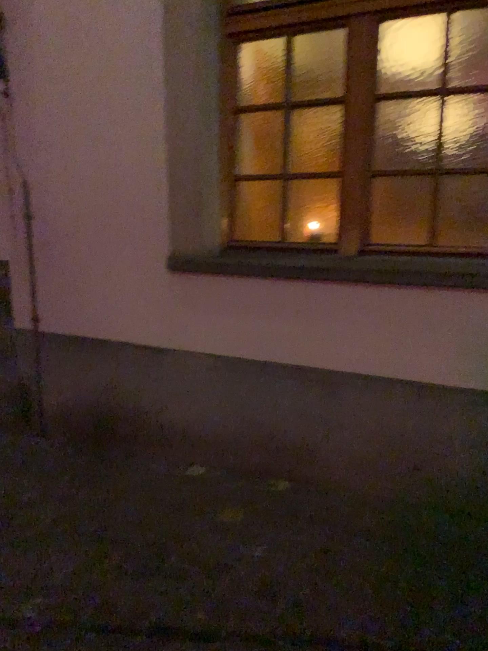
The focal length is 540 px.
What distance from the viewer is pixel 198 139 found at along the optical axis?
2631 millimetres

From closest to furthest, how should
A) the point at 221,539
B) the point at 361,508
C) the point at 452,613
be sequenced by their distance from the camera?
the point at 452,613
the point at 221,539
the point at 361,508

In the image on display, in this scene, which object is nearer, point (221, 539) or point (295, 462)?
point (221, 539)

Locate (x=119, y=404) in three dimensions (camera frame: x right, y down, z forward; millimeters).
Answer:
(-687, 479, 3000)

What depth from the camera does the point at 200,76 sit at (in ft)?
8.56

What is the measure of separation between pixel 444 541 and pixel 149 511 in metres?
1.23

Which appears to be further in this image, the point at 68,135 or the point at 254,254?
the point at 68,135

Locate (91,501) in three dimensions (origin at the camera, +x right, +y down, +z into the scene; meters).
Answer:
(-0.70, 0.85, 2.50)

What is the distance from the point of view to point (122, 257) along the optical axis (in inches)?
112

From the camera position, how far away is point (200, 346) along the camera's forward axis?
8.93ft

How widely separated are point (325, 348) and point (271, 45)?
4.71ft

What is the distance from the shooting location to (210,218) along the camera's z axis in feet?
8.84

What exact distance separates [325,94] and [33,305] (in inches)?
79.2

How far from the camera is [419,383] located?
2.23m

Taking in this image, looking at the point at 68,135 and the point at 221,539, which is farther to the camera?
the point at 68,135

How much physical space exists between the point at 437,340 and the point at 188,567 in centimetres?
130

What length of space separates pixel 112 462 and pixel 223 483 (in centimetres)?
67

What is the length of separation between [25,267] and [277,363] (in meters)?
1.65

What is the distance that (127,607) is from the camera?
1774 mm

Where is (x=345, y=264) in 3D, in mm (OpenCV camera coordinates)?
(451, -236, 2367)

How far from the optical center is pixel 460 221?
7.58 ft

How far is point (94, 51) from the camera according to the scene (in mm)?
2695

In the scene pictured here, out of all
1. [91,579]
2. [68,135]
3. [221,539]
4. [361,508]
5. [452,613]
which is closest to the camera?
[452,613]
